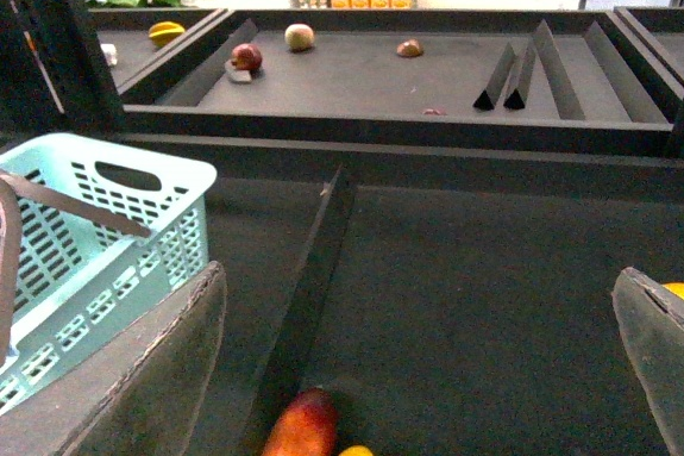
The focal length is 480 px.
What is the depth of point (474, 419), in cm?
49.4
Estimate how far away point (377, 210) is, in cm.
78.8
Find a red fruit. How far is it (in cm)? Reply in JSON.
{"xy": [303, 423], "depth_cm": 44.6}
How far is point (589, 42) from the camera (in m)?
1.423
